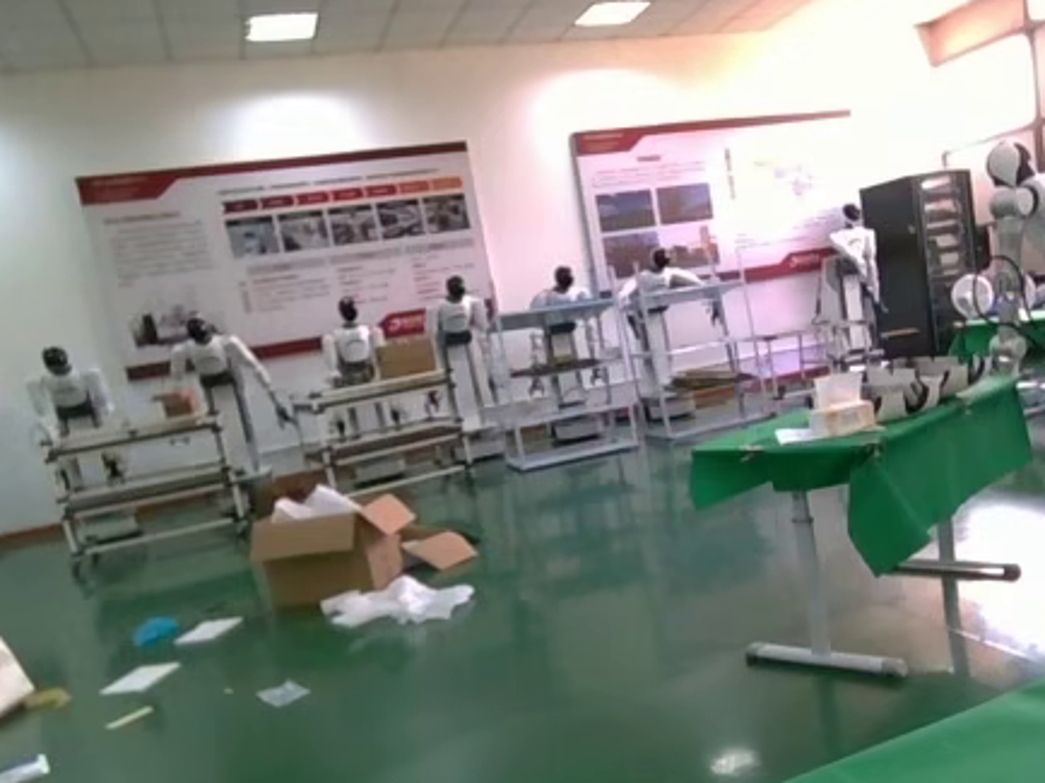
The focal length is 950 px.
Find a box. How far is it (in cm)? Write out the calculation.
Pixel: (316, 557)
Opposite edges: (260, 567), (398, 541)
Span in pixels = sqrt((398 - 260)^2 + (567 - 541)^2) = 140 px
Real span ≈ 62.8 cm
Distance = focal length * real span / span in pixels = 950 * 62.8 / 140 = 426.1 cm
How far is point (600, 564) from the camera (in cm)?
438.5
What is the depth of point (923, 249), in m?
8.732
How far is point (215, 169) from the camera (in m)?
7.447
